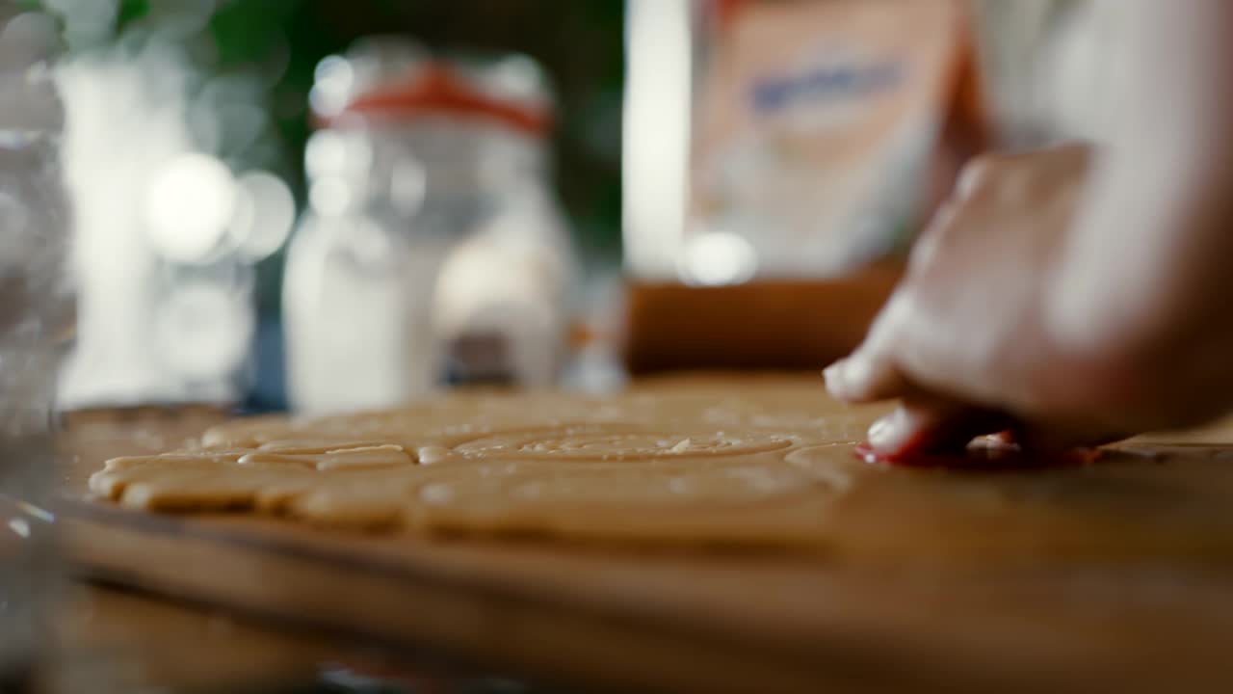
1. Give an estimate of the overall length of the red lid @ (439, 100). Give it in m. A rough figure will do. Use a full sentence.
At its longest, the red lid @ (439, 100) measures roughly 0.10 m.
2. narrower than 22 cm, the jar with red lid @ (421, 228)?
Yes
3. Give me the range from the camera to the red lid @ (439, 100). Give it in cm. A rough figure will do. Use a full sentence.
The red lid @ (439, 100) is at a depth of 66 cm.
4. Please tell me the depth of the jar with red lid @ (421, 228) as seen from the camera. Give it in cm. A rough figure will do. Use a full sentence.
The camera sees the jar with red lid @ (421, 228) at a depth of 67 cm.
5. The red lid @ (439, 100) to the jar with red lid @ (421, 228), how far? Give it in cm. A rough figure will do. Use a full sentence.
The distance of the red lid @ (439, 100) from the jar with red lid @ (421, 228) is about 6 cm.
